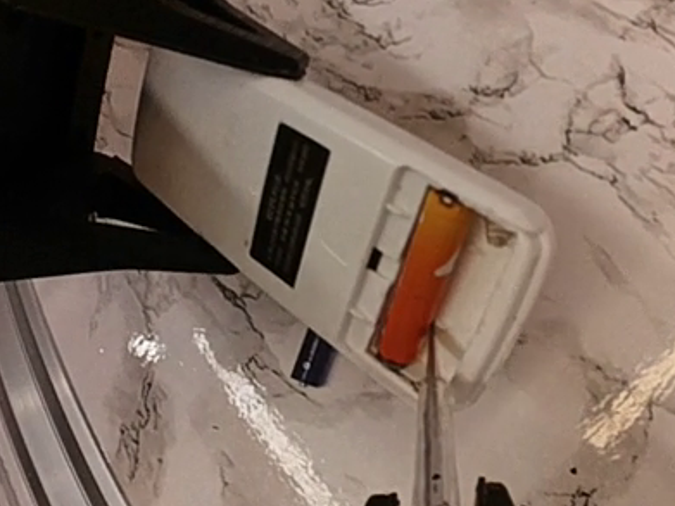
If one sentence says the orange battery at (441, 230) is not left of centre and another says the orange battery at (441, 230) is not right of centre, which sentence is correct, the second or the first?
the first
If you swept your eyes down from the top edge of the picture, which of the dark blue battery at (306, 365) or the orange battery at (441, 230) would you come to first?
the orange battery
